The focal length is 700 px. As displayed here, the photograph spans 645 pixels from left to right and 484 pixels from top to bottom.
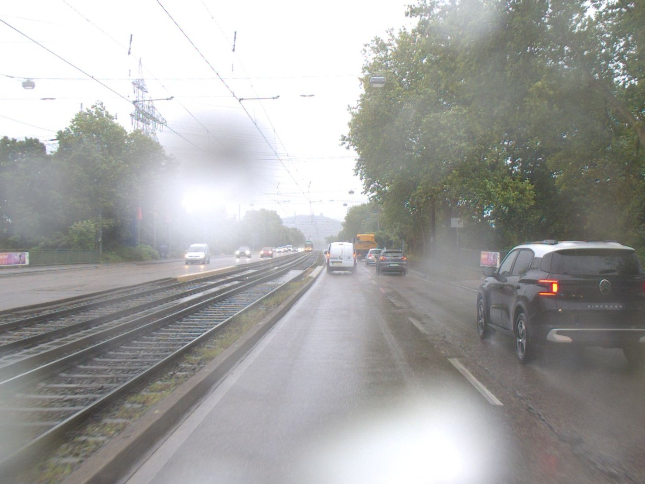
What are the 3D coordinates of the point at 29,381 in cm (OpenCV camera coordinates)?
(-376, 171, 928)

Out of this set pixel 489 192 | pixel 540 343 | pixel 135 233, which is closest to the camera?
pixel 540 343

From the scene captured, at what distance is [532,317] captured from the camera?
888 cm

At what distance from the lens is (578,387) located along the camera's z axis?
7.86 meters

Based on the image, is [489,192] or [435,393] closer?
[435,393]

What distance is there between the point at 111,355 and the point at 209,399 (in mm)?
5256

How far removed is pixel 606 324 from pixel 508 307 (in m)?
1.16

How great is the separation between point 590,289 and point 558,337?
2.19ft

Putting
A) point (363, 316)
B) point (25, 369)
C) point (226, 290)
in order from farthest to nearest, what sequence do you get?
point (226, 290) > point (363, 316) > point (25, 369)

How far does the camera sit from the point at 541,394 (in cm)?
801

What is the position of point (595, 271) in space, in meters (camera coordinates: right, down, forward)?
(3.28, 0.34, 8.26)

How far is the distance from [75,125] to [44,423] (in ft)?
242

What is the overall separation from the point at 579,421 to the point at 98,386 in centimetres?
599

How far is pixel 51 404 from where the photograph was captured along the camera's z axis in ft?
27.3

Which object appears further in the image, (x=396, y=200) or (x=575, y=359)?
(x=396, y=200)

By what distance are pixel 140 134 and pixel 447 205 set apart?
33535mm

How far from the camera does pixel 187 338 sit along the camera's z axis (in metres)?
14.0

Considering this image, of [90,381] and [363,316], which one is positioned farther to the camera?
[363,316]

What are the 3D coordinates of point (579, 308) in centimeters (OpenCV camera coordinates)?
(309, 77, 830)

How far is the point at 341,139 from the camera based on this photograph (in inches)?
2134

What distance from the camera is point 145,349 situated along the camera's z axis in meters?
12.4

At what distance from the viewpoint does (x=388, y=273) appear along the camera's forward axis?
39.1 m

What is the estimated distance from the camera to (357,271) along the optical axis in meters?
39.4
